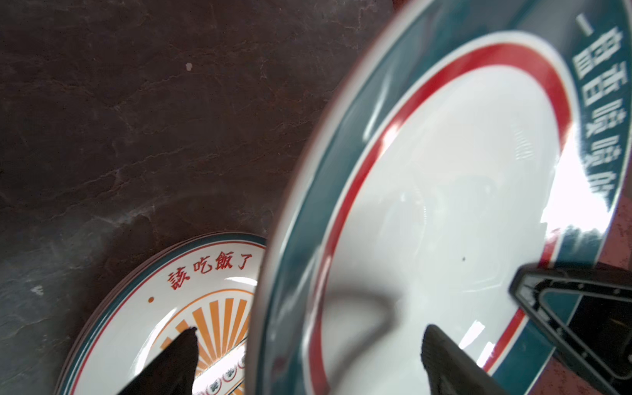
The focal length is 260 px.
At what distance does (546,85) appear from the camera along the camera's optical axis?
98mm

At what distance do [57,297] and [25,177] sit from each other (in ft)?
0.23

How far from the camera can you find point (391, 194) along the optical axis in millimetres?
78

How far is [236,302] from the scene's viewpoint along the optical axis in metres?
0.20

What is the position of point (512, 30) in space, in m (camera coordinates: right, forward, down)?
(0.055, 0.074, -0.044)

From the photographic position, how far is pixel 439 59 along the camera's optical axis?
6.3 cm

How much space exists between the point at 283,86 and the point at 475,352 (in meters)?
0.28

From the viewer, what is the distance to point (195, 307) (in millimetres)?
182

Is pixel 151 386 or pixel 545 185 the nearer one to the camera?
pixel 151 386

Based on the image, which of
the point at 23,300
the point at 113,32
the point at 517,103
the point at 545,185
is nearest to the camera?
the point at 517,103

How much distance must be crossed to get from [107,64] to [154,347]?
0.18 meters

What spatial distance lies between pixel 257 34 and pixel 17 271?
269 mm

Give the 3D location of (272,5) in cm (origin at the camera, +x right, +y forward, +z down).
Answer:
(-5.2, 30.0, -21.0)

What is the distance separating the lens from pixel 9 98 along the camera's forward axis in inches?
5.84

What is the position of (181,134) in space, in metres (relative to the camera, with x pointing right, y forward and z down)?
(-0.113, 0.215, -0.050)

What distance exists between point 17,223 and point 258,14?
10.62 inches

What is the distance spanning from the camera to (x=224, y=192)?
0.24m

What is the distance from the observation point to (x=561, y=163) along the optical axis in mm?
124

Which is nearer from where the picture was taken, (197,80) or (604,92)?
(604,92)

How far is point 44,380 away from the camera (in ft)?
0.48

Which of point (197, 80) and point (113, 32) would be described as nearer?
point (113, 32)

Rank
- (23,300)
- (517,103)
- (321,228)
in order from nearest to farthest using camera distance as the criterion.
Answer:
(321,228) < (517,103) < (23,300)

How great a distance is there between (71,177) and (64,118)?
0.04 meters
